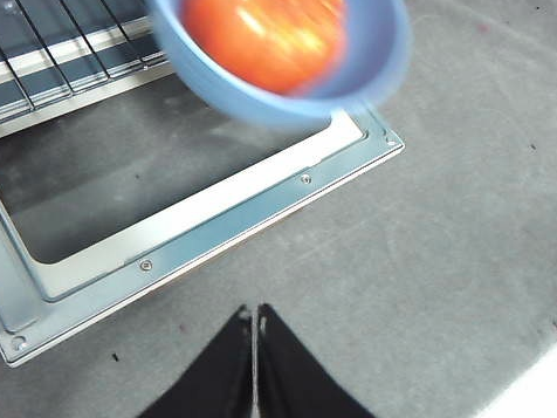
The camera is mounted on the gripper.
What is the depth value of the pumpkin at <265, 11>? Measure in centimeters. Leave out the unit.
25.2
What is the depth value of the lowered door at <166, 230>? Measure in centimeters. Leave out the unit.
32.2
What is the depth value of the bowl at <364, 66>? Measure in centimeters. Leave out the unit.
28.3
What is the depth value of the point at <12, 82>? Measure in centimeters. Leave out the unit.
33.2
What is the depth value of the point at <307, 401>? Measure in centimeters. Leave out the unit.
8.0
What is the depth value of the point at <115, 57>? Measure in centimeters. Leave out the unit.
36.2
